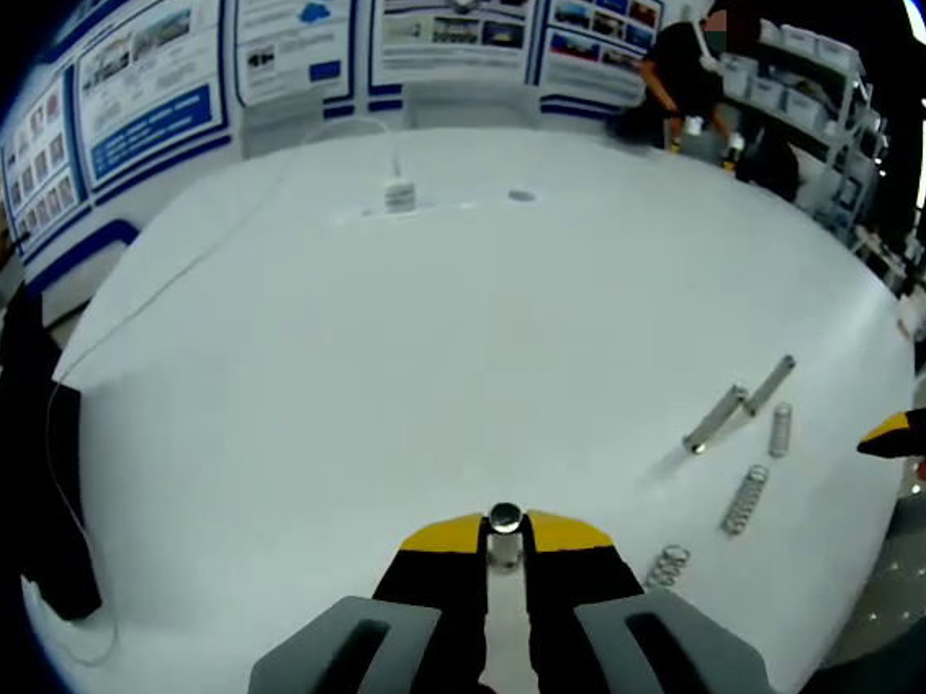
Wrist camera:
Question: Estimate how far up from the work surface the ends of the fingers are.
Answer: About 0.050 metres.

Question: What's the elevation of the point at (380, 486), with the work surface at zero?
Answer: About 0.000 metres.

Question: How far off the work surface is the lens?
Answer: About 0.173 metres.

